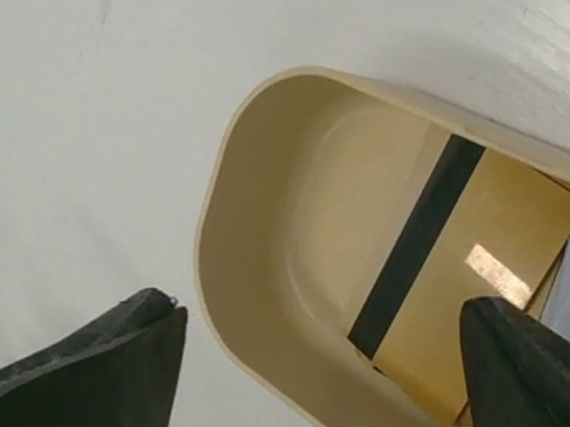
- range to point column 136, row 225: 33.9 centimeters
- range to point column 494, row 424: 11.8 centimeters
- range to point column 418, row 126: 23.0 centimeters
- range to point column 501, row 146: 17.7 centimeters
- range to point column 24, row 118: 39.9 centimeters
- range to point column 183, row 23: 31.0 centimeters
